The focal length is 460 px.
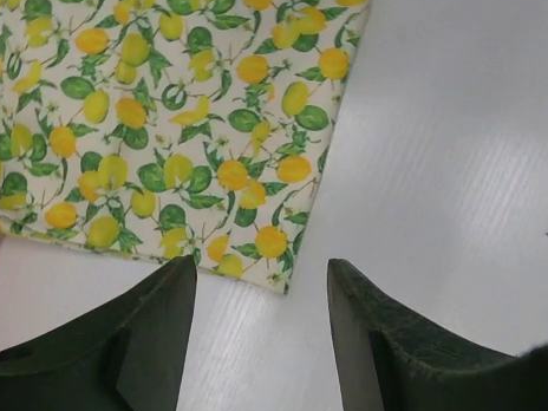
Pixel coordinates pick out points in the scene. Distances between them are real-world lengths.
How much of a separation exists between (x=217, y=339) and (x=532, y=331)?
0.704 feet

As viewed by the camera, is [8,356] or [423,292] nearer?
[8,356]

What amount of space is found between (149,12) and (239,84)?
0.087 m

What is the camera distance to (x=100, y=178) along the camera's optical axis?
33.9 centimetres

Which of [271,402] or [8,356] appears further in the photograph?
[271,402]

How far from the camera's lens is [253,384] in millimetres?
317

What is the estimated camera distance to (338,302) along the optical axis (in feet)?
0.380

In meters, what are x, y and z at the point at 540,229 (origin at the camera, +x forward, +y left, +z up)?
(0.314, -0.183, -0.017)

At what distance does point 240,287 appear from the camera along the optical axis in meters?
0.327

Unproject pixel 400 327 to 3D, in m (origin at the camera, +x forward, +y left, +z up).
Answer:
(0.086, -0.024, -0.023)

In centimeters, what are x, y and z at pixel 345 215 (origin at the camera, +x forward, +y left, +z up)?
(32.6, -5.0, -0.7)

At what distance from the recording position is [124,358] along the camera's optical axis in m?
0.082

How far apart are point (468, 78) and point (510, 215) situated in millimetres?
102

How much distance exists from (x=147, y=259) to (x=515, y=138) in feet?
0.906

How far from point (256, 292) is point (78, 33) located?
0.236 metres

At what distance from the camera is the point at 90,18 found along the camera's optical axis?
352 mm

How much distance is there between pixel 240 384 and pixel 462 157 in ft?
0.728

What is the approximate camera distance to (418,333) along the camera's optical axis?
0.273ft

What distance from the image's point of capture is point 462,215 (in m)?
0.319

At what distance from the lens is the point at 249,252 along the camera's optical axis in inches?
12.73

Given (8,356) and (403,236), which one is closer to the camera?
(8,356)
